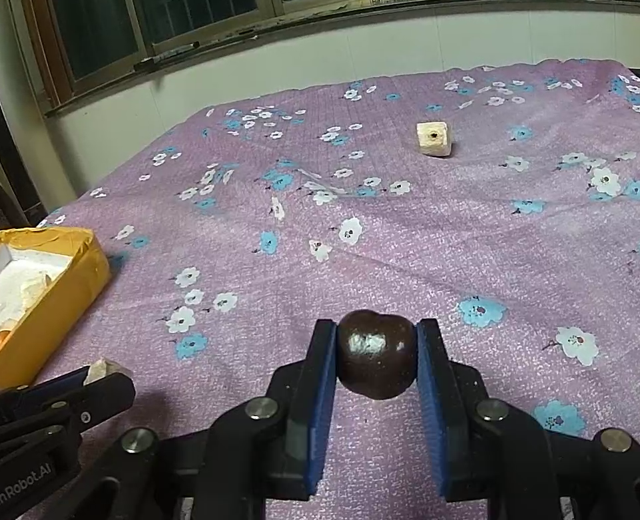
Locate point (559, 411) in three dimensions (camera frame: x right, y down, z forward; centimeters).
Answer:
(10.0, 6.8, 14.6)

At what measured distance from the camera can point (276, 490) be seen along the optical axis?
0.216 feet

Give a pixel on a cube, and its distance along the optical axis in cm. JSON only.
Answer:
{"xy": [434, 139], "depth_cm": 34.7}

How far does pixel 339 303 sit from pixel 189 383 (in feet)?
0.328

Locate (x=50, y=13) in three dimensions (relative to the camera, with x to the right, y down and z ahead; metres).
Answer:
(-1.462, -1.211, 1.495)

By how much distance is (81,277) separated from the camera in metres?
0.300

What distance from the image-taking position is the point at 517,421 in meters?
0.068

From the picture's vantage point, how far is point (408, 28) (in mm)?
1121

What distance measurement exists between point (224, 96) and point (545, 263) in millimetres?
1473

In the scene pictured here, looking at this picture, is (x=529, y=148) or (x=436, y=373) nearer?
(x=436, y=373)

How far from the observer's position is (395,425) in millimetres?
167

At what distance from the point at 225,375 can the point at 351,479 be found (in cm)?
9.5

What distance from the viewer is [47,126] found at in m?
1.747

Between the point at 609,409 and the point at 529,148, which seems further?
the point at 529,148

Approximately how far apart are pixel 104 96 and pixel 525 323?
6.439ft

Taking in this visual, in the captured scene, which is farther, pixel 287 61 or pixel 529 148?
pixel 287 61

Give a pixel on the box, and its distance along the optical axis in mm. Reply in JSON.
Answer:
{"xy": [45, 317], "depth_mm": 261}

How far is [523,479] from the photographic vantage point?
5.3 centimetres

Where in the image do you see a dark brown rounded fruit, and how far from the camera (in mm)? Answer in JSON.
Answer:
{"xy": [375, 353], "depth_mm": 111}

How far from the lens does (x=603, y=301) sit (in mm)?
182
